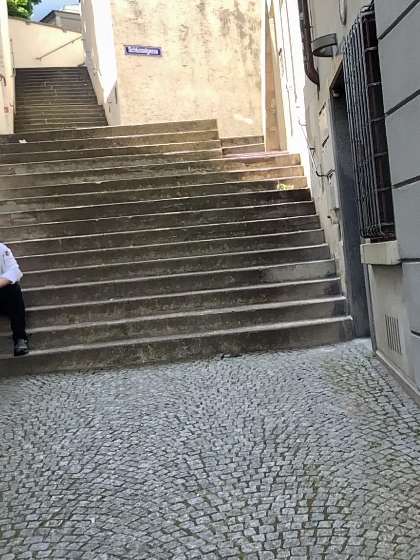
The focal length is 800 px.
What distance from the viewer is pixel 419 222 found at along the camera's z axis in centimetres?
389

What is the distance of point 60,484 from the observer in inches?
148

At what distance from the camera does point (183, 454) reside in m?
4.02

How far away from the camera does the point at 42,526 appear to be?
330 cm

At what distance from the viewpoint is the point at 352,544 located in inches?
109

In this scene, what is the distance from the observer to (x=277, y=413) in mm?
4593

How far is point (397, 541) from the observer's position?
9.05 ft

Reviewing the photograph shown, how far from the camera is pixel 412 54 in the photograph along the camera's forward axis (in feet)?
12.4
